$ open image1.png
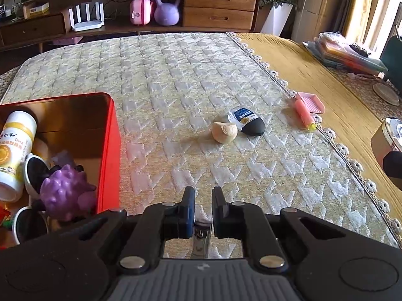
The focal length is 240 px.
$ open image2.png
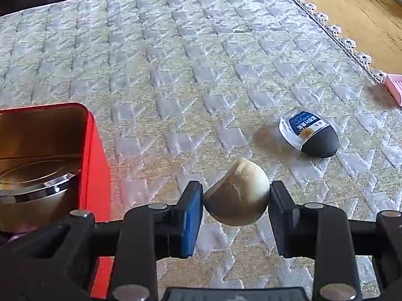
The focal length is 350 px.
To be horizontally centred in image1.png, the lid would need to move left.
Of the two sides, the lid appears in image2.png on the left.
